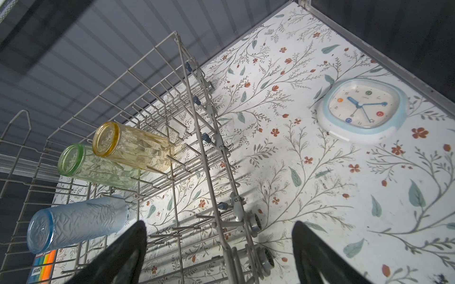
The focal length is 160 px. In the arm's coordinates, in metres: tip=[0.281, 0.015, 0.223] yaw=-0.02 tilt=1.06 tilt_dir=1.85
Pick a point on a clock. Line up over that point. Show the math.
Clock: pixel (361, 110)
Going straight down, the gripper lands at: (277, 231)
Offset right in the image ~ 0.158 m
Offset up in the image ~ 0.150 m
Image right, in the arm's axes = (cos(yaw), sin(yaw)) = (cos(-0.02), sin(-0.02)) = (1.000, -0.020)
Image up, in the arm's axes = (-sin(yaw), cos(yaw)) = (0.020, 1.000)
Move = offset right * image right + offset up * image up = 0.158 * (1.000, -0.020) + 0.150 * (0.020, 1.000) = (0.161, 0.147) m
New position = tip + move = (0.281, 0.015) + (0.161, 0.147) = (0.442, 0.162) m
Distance to move = sqrt(0.161**2 + 0.147**2) = 0.218 m
Lined up already (within 0.02 m)? 0.218 >= 0.02, so no
